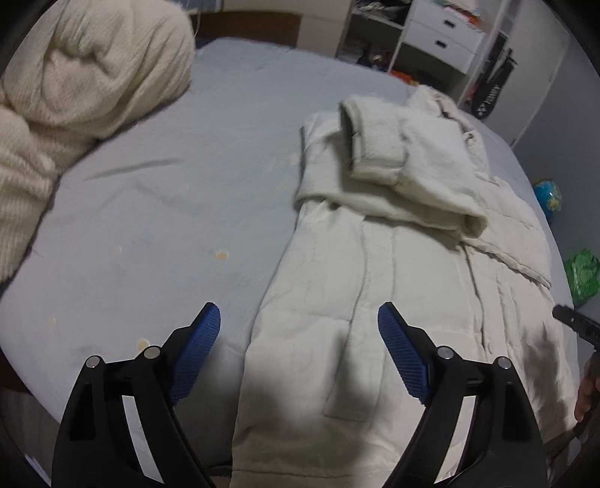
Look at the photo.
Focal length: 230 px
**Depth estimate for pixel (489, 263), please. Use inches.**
Approximately 9.5 in

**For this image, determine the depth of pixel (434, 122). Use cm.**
Approximately 21.0 cm

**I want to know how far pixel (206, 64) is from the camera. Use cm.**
Approximately 56.1 cm

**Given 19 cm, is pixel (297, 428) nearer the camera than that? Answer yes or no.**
Yes

